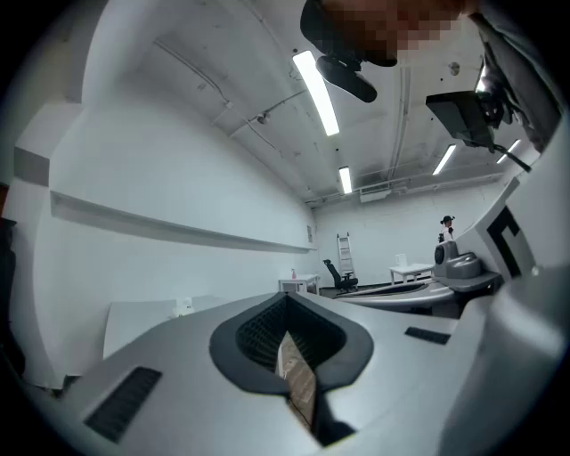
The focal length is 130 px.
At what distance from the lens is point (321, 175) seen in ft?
11.44

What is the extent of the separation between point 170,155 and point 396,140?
13.326ft

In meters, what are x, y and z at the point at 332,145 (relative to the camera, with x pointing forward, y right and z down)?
(2.526, 0.994, -1.768)

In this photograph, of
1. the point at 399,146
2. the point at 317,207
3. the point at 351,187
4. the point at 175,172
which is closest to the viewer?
the point at 175,172

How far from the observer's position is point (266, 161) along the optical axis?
264.8 cm

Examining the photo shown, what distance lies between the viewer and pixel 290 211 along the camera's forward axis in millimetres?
3465

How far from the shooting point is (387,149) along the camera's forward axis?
249.1 cm

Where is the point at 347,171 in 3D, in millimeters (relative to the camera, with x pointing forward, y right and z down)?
(2782, 1408, -1299)

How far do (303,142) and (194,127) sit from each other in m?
1.96

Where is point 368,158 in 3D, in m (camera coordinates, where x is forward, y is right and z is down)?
(2.833, 2.052, -1.756)

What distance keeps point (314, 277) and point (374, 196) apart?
10.527ft

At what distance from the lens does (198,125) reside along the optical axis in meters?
1.39

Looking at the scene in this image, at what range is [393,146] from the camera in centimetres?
238.1

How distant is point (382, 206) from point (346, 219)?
4.342ft

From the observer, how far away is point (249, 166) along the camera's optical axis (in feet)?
7.54

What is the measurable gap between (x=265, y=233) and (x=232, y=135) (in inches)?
70.96

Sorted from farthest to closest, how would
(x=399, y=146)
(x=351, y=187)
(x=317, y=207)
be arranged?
(x=317, y=207) > (x=351, y=187) > (x=399, y=146)

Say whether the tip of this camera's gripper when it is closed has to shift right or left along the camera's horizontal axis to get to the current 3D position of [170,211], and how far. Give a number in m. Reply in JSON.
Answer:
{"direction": "left", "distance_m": 1.172}

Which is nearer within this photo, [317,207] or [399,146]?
[399,146]

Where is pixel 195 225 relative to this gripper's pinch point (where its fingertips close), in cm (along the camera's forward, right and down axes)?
(123.2, -102.3, -8.0)

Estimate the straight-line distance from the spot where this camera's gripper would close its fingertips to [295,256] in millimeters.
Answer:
3591

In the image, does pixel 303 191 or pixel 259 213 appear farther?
pixel 303 191

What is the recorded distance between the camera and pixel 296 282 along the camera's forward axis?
241.4 centimetres

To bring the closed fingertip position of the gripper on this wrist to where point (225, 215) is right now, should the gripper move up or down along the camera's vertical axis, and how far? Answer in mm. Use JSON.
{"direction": "up", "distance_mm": 219}

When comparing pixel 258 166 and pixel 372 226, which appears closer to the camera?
pixel 258 166

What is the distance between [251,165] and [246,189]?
1.866 ft

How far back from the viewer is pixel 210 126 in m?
1.57
